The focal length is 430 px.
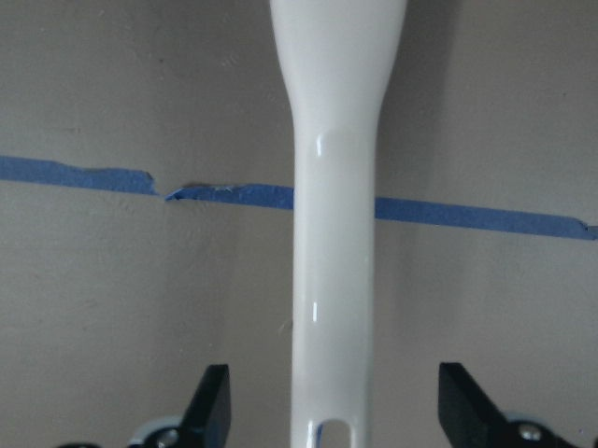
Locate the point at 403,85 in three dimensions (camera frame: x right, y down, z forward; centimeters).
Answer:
(4.0, -5.5, 16.9)

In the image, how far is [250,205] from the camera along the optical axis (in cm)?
18.3

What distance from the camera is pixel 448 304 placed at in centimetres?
20.4

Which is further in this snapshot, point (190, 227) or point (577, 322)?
point (577, 322)

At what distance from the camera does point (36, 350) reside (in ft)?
0.663

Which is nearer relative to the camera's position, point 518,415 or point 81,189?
point 81,189

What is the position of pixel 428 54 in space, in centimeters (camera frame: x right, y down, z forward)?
(4.9, -6.6, 16.6)

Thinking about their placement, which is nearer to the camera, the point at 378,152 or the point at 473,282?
the point at 378,152

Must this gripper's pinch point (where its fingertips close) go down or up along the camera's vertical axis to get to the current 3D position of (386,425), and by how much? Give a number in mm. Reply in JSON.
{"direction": "down", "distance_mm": 47}

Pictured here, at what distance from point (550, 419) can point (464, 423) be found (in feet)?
0.477

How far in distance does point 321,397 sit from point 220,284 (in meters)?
0.091

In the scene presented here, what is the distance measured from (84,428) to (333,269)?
18.0cm

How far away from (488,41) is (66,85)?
0.161 metres

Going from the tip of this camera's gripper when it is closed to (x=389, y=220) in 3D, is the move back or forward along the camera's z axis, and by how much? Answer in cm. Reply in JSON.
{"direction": "forward", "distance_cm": 2.8}

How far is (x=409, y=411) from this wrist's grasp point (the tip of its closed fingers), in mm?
86

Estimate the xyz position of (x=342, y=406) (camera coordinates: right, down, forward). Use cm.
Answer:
(1.2, 4.9, 11.8)

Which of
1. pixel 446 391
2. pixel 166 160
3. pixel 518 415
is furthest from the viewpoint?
pixel 518 415

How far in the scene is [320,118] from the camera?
117 mm

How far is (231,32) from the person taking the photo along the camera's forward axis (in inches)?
6.32

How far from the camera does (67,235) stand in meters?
0.184

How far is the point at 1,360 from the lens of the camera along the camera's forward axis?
0.203m

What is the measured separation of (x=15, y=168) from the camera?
6.83 inches

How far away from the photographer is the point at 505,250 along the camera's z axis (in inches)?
7.71

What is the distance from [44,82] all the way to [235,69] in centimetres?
7.2

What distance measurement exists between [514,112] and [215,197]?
127 millimetres

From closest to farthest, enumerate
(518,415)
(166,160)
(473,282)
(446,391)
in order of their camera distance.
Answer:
(446,391), (166,160), (473,282), (518,415)

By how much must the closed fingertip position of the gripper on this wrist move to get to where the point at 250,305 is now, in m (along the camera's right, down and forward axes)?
(-0.035, -0.021, 0.039)
